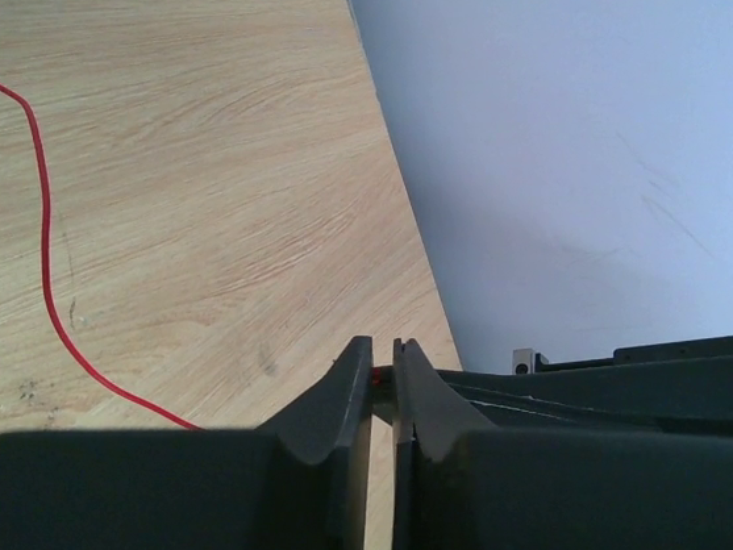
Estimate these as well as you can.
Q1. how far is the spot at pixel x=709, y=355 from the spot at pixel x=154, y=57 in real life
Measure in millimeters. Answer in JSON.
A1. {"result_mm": 343}

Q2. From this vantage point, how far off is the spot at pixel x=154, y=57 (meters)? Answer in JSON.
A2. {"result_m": 0.334}

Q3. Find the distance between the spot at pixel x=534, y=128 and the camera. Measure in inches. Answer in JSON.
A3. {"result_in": 23.1}

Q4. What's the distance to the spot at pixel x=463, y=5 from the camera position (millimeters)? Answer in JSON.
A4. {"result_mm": 567}

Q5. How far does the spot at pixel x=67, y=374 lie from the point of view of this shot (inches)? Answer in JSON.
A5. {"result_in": 10.4}

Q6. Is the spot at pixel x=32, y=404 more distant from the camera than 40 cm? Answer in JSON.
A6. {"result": false}

